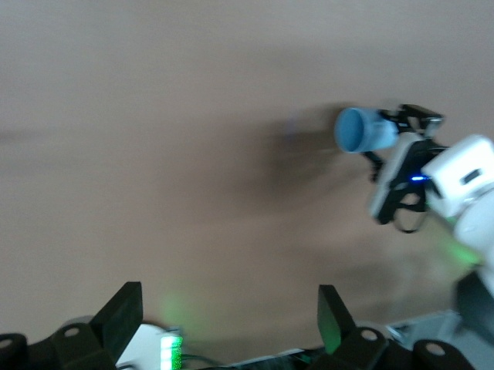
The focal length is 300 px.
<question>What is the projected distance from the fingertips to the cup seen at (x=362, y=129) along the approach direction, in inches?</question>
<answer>13.5 inches</answer>
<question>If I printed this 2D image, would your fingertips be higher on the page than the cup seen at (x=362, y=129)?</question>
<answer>no</answer>
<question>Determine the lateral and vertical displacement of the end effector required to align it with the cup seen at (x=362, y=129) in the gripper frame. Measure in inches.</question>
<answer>7.7 inches right / 5.1 inches up</answer>
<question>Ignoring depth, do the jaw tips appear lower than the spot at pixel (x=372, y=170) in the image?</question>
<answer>yes</answer>
